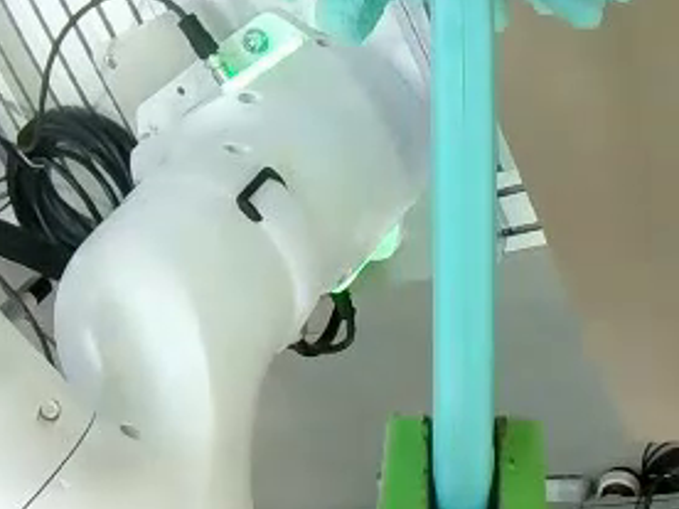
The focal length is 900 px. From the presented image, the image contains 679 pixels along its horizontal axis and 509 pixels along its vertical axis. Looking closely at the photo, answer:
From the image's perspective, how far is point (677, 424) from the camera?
1.478 feet

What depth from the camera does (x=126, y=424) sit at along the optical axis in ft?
1.118

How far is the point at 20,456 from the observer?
29.6 cm

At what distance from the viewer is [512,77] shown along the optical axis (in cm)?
37.9

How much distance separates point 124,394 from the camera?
0.346 meters

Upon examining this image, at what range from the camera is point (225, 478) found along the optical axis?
34.7cm

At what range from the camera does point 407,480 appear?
123 millimetres

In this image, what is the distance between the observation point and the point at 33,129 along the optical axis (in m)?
0.654

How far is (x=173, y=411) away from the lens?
343mm
